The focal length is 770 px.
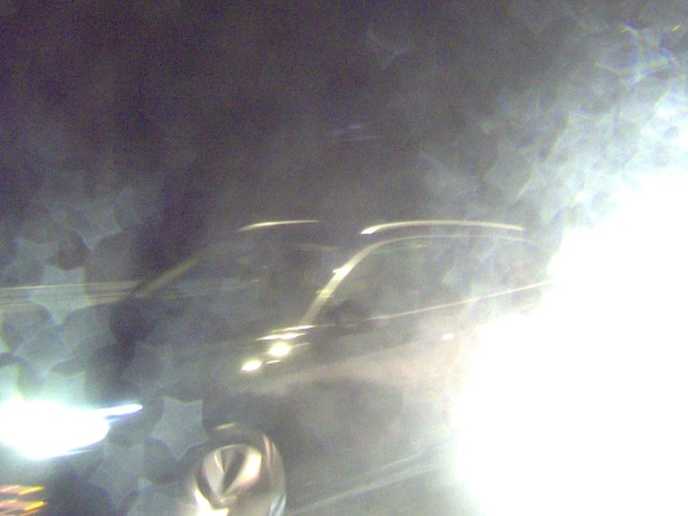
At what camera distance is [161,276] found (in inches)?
190

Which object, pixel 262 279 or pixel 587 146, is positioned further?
pixel 587 146

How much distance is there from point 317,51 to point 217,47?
2933 mm

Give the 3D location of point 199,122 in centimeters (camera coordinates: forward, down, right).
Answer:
(1755, -300, -335)

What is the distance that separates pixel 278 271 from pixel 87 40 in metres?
11.5

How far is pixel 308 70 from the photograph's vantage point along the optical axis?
19280 millimetres

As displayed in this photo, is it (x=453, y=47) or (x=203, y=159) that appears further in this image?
(x=453, y=47)

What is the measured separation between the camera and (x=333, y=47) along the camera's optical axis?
1644cm

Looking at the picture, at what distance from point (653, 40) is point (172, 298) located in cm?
3626

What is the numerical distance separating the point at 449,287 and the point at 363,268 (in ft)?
1.57

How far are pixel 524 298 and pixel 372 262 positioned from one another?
84 cm

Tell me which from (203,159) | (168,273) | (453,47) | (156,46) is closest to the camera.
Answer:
(168,273)

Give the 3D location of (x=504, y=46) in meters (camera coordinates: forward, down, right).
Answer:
(27.56, -7.09, 5.47)

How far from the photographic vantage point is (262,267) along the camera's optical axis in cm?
381

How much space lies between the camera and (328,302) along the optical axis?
508 cm

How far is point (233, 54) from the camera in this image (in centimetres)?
1771

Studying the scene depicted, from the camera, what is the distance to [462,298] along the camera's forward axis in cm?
449

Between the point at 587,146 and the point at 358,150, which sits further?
the point at 587,146

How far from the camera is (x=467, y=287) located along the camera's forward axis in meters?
4.46

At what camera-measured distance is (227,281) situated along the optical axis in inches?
160

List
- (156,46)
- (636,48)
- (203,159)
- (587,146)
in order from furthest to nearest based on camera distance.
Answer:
(636,48) > (587,146) > (203,159) > (156,46)

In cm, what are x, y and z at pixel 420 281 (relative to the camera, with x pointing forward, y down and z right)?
(445, 12, 41)

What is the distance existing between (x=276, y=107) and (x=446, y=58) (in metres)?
12.3
